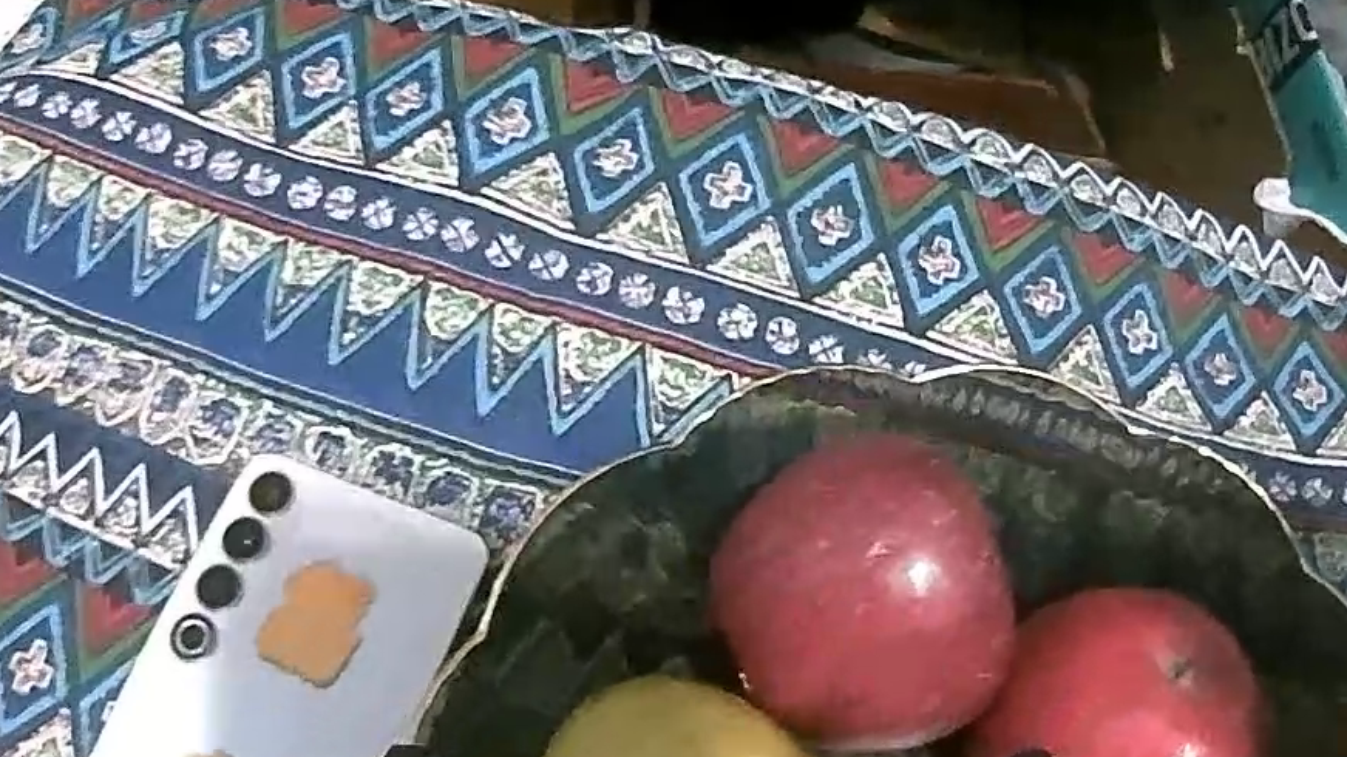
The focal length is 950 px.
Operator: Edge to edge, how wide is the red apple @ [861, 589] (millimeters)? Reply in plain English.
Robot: Measured across, the red apple @ [861, 589] comes to 59 millimeters.
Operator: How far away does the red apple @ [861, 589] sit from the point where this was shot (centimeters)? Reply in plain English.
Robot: The red apple @ [861, 589] has a depth from the camera of 18.1 centimeters.
